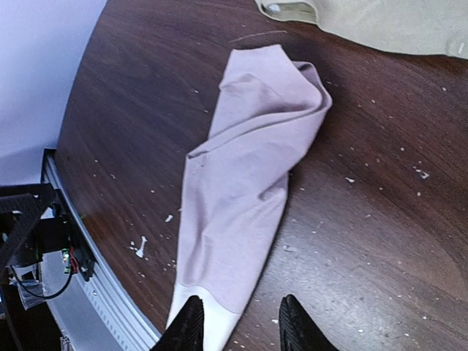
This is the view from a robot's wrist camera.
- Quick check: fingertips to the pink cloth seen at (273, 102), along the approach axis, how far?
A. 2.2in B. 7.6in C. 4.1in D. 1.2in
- C.
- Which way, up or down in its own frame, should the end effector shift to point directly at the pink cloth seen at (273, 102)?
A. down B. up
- B.
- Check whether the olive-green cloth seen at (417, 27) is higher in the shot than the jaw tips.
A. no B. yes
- B.
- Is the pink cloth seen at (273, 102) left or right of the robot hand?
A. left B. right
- B.
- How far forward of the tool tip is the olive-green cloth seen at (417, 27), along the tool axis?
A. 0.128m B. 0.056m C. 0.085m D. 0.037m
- C.
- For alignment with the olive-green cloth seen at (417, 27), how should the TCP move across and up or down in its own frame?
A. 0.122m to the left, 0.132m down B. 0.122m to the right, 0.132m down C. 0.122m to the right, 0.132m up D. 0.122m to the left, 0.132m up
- C.
